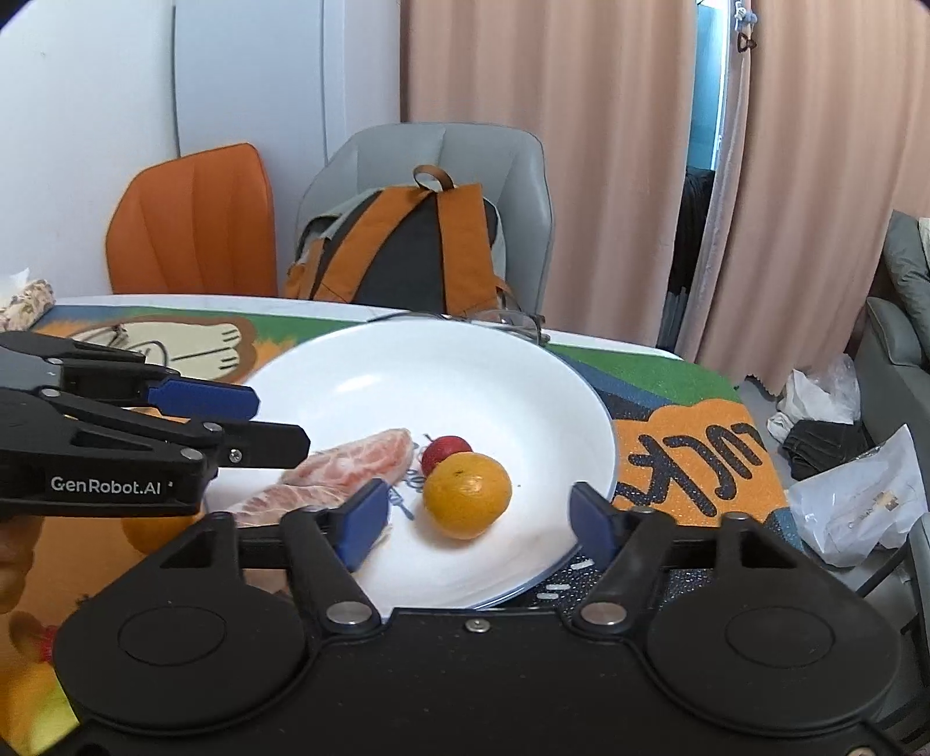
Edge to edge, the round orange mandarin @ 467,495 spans 4 cm.
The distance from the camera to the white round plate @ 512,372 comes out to 26 cm.
